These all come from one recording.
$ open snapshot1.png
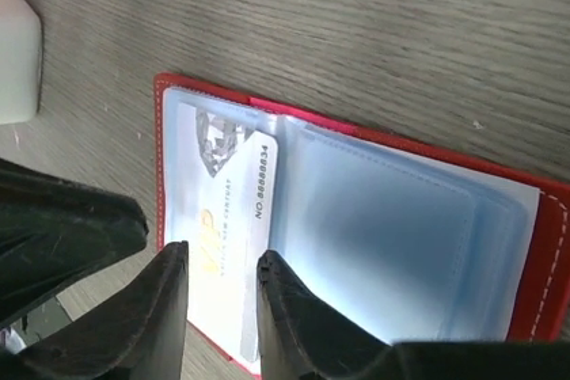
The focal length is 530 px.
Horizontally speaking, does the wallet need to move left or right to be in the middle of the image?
left

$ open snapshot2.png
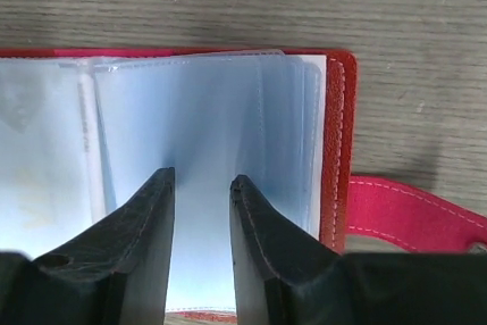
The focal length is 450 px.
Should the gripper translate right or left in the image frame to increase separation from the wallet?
right

